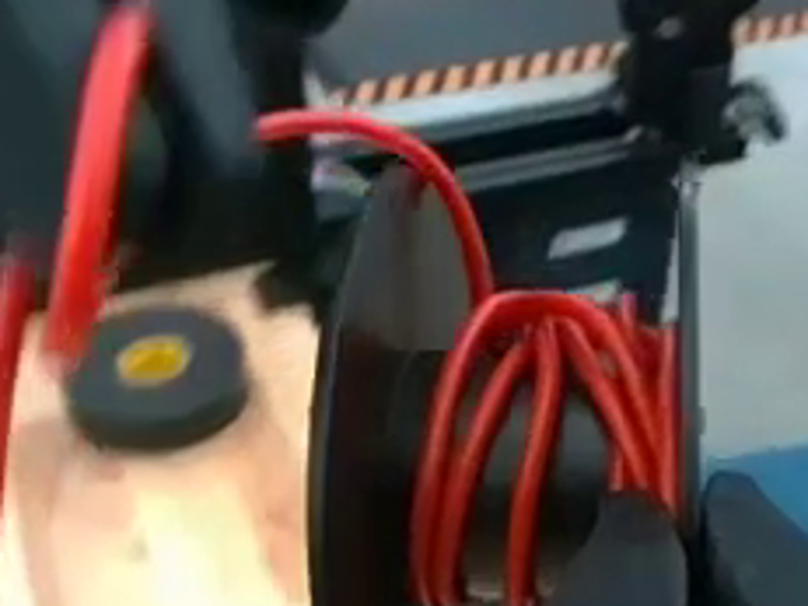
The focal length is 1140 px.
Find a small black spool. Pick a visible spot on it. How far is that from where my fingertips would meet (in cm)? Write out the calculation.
Where the fingertips would meet: pixel (681, 545), depth: about 11.0 cm
Small black spool: pixel (159, 383), depth: about 47.3 cm
Ahead = object depth - fingertip depth = 47.3 - 11.0 = 36.3 cm
Right of the fingertips: about -18.4 cm
Down from the fingertips: about -0.4 cm
Distance = sqrt(ahead^2 + right^2 + down^2) = sqrt(36.3^2 + (-18.4)^2 + (-0.4)^2) = 40.7 cm
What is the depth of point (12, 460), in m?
0.456
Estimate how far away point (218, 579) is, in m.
0.420
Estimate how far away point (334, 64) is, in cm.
226.5
